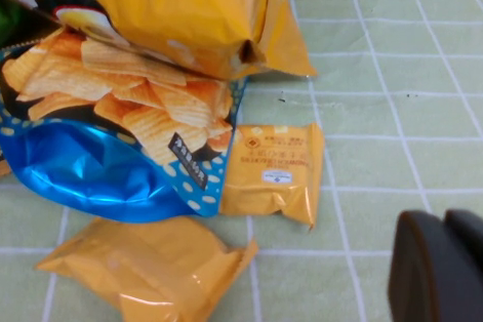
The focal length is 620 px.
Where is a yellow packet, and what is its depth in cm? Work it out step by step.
Position in the image: (167, 271)
Edges: (39, 269), (243, 269)
Span in pixels = 243 − 39 = 204 px
Actual span ≈ 9.7 cm
Depth = focal length × actual span ÷ span in pixels = 620 × 9.7 ÷ 204 = 29.5 cm
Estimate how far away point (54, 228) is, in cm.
31.5
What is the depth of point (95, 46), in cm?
31.4
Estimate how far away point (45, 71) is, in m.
0.298
